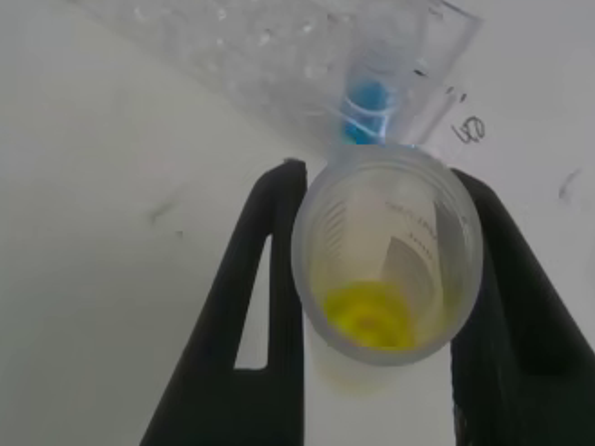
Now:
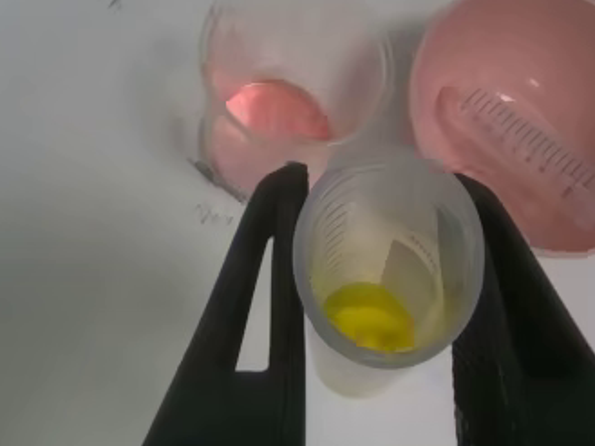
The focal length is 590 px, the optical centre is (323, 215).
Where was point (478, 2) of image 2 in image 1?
out of view
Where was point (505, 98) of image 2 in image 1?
out of view
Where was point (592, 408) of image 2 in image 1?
on the gripper
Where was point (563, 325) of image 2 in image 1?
on the gripper
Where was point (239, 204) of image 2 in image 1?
out of view
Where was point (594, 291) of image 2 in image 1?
out of view
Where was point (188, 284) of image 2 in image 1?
out of view
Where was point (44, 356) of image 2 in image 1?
out of view
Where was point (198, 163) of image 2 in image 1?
out of view
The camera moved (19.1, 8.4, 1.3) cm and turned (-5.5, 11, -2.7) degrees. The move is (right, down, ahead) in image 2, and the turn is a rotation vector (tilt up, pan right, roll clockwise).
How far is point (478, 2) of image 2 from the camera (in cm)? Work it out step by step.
In image 1: out of view, so can't triangulate
Depth by eye ≈ 31.0 cm
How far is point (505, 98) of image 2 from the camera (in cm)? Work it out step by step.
In image 1: out of view, so can't triangulate
Depth by eye ≈ 35.9 cm
